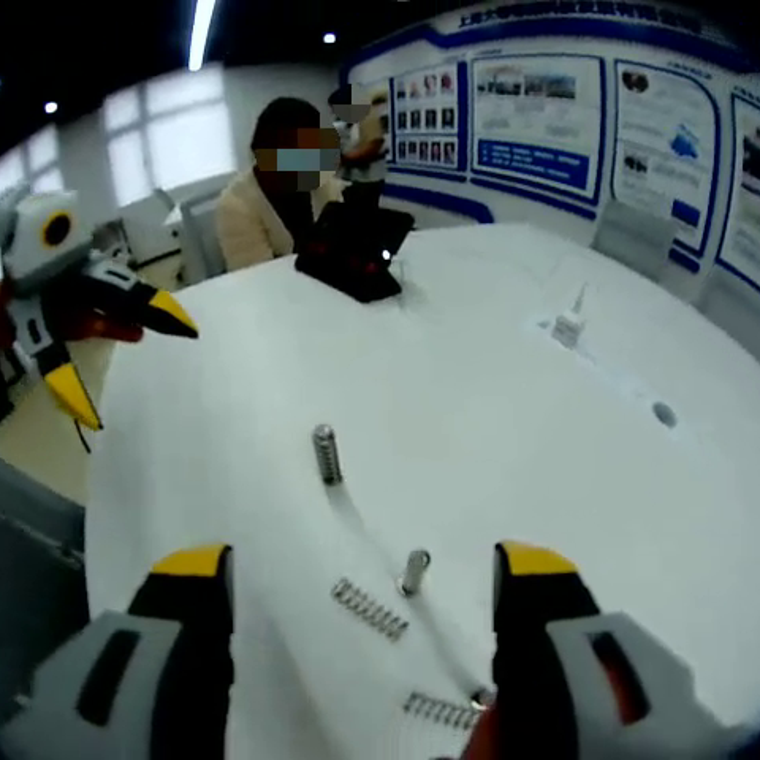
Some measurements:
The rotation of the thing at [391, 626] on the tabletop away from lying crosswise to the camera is 37°.
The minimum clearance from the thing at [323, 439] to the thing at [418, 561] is 9.1 cm.
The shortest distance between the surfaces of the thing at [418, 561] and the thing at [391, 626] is 1.3 cm.
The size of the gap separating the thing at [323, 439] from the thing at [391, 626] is 7.6 cm.
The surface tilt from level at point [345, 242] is 53°.
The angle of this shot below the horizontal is 40°.
